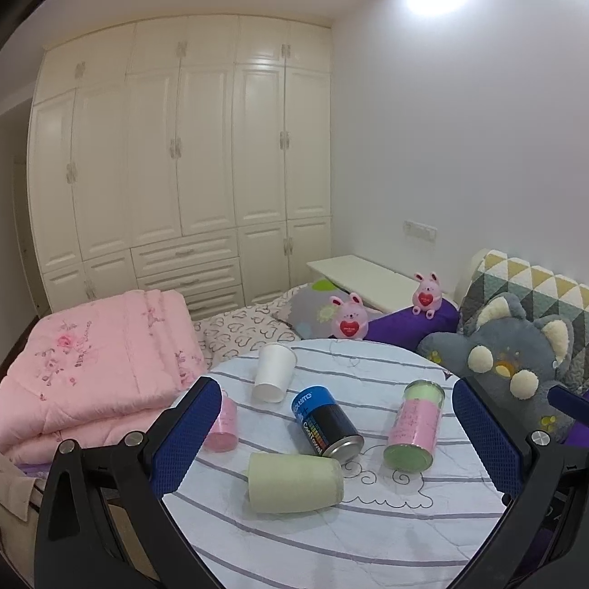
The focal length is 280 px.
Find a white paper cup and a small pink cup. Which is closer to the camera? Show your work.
White paper cup: at (277, 360), depth ≈ 45.4 cm
Small pink cup: at (221, 438), depth ≈ 32.4 cm
Comparison: 32.4 < 45.4
Answer: small pink cup
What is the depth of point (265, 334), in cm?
140.5
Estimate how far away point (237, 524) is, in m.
0.235
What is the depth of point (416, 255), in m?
1.527
